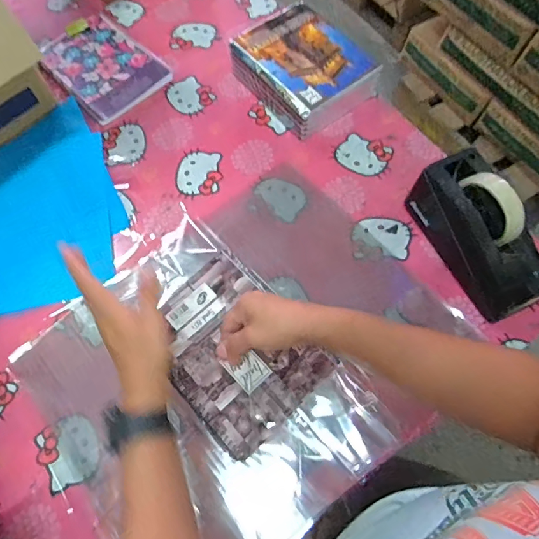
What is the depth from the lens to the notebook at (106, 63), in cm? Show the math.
Opposite edges: (73, 22), (145, 99)
Actual span across the view ≈ 18.7 cm
Apparent span = √((145 - 73)² + (99 - 22)²) = 105 px
Focal length ≈ 420 px
Depth = focal length · actual span / apparent span = 420 · 18.7 / 105 = 74.8 cm
